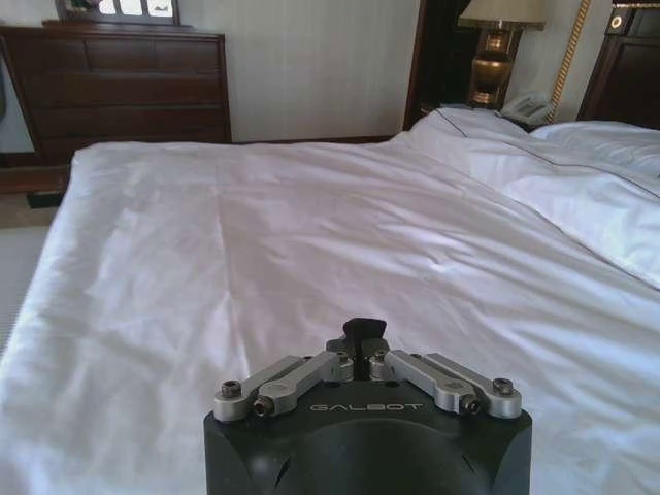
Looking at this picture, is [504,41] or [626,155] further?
[504,41]

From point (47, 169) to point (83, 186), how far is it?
1.062ft

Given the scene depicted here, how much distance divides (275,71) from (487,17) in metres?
1.574

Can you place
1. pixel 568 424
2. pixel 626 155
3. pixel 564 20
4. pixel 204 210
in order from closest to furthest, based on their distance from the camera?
pixel 568 424 → pixel 204 210 → pixel 626 155 → pixel 564 20

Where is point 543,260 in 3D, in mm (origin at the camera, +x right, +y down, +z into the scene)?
(396, 13, 755)

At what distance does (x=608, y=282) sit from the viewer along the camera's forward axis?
27.95 inches

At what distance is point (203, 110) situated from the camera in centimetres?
253.2

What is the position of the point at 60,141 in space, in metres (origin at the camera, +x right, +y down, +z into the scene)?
(-1.574, -0.648, 2.337)

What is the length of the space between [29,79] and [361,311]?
2.489m

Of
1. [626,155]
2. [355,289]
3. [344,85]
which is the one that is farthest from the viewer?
[344,85]

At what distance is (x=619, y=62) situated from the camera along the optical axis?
1.726 metres

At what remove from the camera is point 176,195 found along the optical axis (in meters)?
0.929

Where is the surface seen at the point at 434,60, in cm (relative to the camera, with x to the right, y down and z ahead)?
(80.9, -151.9, 317.9)

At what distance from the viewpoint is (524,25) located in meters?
2.025

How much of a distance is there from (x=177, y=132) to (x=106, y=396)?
7.800 feet

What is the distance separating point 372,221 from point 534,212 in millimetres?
414

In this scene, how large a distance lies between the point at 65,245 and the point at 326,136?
9.290 feet

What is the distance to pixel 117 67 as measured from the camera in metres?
2.264

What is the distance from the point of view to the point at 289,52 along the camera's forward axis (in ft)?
9.748

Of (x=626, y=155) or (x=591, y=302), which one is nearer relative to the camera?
(x=591, y=302)

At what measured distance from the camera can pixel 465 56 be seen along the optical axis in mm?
3154

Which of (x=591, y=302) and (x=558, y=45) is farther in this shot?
(x=558, y=45)

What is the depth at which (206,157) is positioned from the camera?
118.0 centimetres
